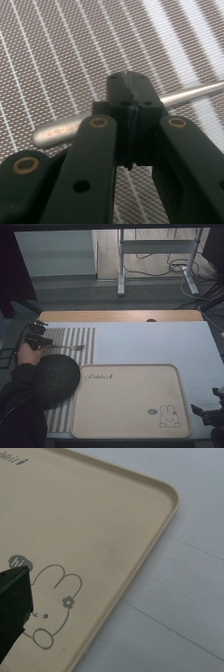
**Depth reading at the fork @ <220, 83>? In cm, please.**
12.9

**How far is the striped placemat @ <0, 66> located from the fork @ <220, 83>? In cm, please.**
12.9

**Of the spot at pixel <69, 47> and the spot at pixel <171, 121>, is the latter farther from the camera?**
no

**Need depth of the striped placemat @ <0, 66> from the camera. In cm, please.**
12.3

